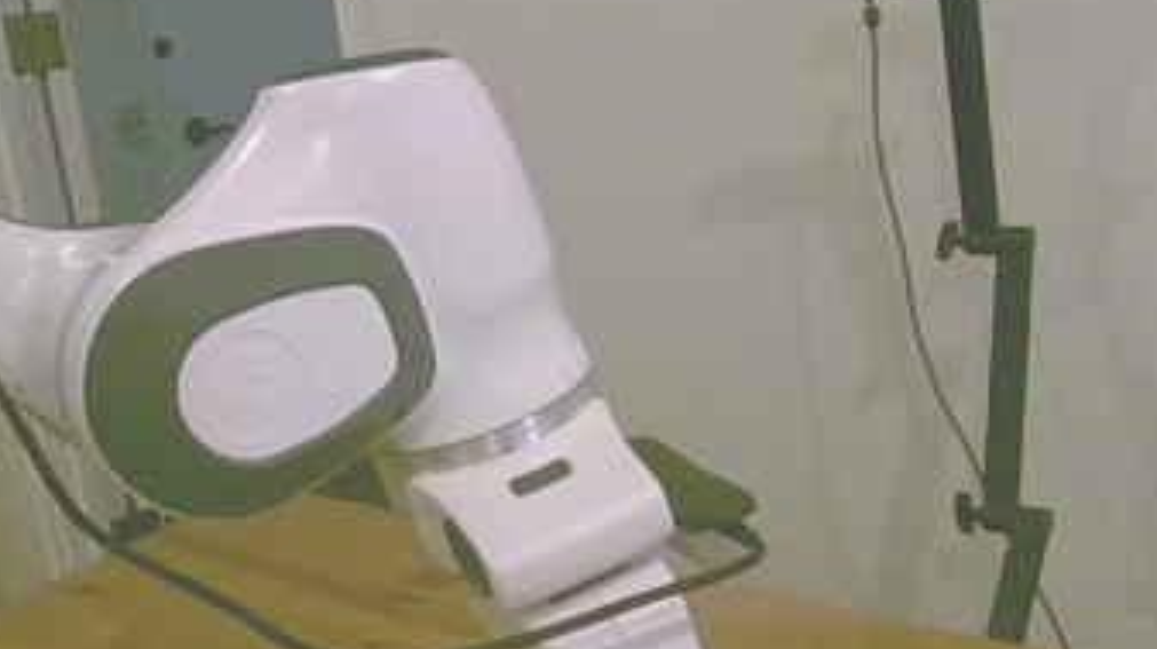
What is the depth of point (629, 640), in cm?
41.8
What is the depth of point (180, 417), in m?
0.395
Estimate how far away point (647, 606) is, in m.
0.421
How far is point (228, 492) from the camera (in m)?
0.407
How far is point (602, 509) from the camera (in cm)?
42.4
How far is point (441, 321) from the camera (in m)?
0.441
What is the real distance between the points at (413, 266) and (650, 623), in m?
0.136
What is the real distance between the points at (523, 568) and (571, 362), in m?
0.084
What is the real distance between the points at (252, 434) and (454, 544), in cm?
8.5
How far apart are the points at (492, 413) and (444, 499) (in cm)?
3.3
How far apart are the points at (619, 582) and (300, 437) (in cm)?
11.1
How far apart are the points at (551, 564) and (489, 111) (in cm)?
15.2
